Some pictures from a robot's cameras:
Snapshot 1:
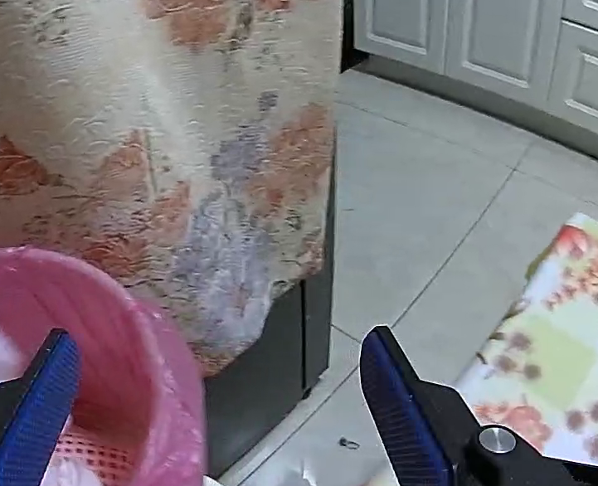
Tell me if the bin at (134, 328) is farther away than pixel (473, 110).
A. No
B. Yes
A. No
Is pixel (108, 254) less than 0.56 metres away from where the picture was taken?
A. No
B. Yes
B. Yes
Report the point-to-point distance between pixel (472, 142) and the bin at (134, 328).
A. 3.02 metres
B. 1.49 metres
B. 1.49 metres
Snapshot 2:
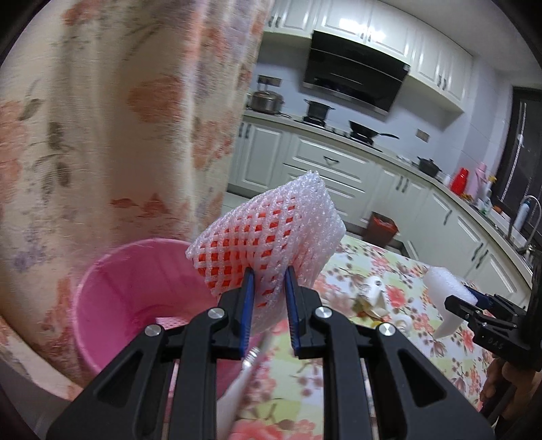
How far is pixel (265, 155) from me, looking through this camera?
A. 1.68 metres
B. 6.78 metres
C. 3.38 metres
A. 1.68 metres
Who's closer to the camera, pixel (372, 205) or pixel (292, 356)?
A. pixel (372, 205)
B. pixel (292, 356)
B. pixel (292, 356)
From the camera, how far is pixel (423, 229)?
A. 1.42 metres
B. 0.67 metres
A. 1.42 metres
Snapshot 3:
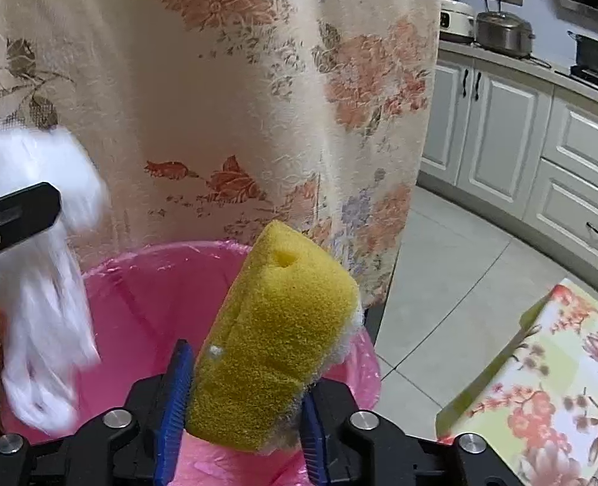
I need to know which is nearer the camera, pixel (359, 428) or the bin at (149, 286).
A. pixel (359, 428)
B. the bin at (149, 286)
A. pixel (359, 428)
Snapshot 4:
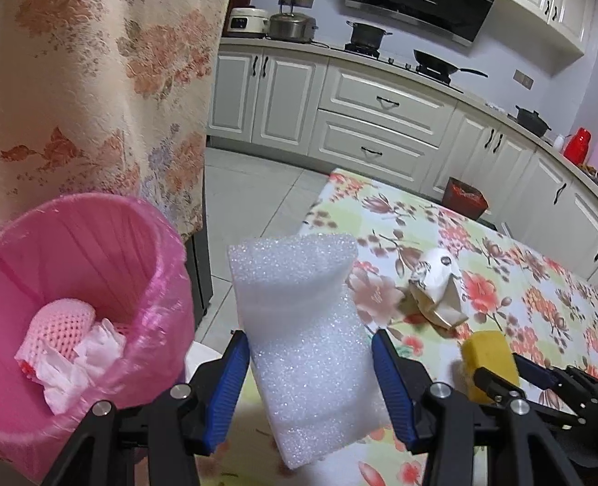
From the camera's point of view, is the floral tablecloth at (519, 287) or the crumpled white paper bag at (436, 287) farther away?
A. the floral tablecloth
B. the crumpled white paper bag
A. the floral tablecloth
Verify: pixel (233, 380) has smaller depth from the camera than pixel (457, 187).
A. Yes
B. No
A. Yes
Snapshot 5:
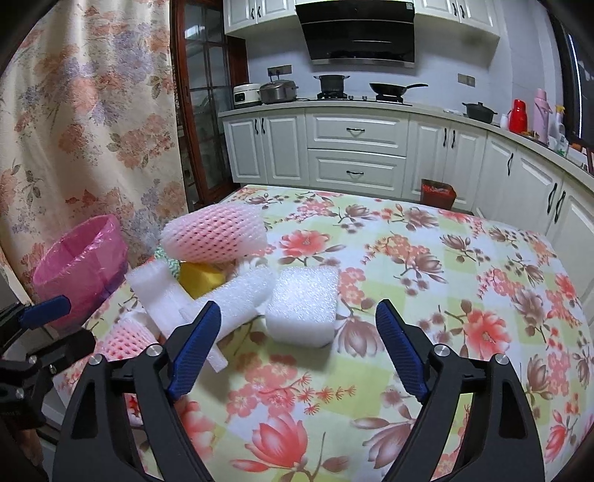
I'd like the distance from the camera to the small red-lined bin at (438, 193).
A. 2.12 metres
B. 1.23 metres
B. 1.23 metres
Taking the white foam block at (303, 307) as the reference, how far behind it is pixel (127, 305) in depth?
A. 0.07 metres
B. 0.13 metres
A. 0.07 metres
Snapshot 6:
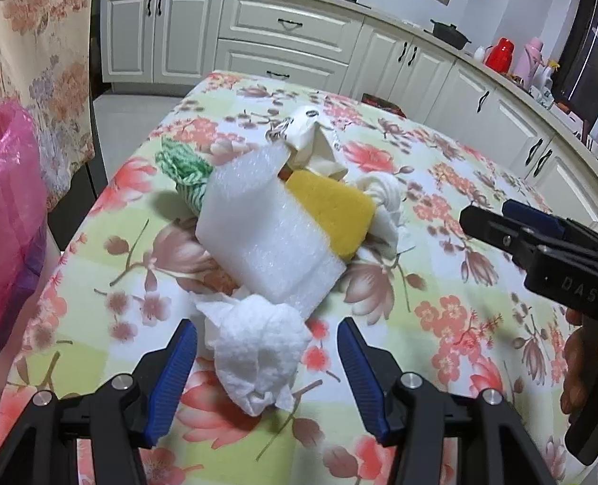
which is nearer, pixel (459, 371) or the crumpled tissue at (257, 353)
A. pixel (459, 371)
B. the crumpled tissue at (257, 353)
B. the crumpled tissue at (257, 353)
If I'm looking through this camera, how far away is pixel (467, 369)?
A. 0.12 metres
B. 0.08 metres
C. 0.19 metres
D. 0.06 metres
C. 0.19 metres
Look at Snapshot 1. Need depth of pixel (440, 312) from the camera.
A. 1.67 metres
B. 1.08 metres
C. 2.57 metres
B. 1.08 metres
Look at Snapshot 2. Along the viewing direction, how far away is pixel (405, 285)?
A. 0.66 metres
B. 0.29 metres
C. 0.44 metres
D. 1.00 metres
C. 0.44 metres
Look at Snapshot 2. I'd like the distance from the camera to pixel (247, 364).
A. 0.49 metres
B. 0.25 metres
B. 0.25 metres
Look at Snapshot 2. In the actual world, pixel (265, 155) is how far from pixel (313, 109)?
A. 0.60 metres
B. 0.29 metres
A. 0.60 metres
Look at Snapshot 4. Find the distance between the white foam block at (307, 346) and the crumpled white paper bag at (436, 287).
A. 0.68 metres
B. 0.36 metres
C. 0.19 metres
C. 0.19 metres
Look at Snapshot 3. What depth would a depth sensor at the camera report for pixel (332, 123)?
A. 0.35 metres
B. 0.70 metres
A. 0.35 metres
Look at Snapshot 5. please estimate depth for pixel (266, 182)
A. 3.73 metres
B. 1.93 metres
B. 1.93 metres
